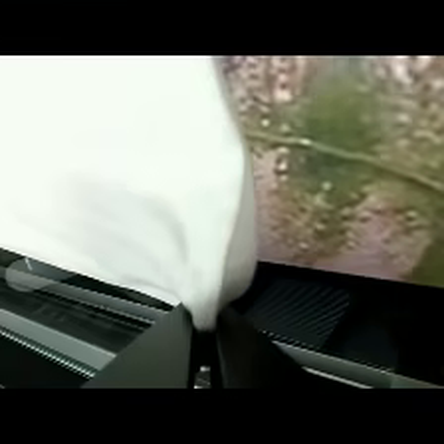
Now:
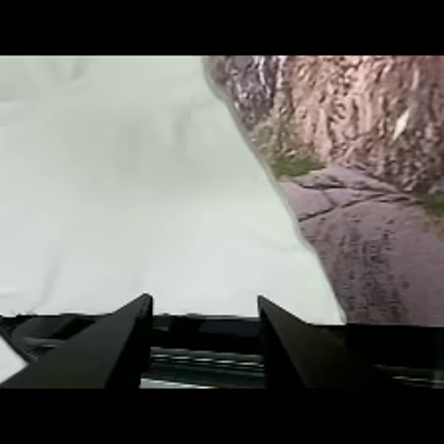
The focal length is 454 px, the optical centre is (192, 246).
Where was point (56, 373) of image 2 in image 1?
on the gripper
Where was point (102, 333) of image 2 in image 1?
on the gripper
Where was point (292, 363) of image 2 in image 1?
on the gripper
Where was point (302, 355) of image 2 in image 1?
on the gripper
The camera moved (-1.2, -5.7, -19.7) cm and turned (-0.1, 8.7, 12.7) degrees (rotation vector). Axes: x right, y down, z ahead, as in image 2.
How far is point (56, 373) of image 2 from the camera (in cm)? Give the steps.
Match in image 1: it moves with the camera, so can't triangulate
Depth by eye ≈ 10.4 cm
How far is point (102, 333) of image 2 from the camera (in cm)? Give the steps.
Match in image 1: it moves with the camera, so can't triangulate
Depth by eye ≈ 12.7 cm
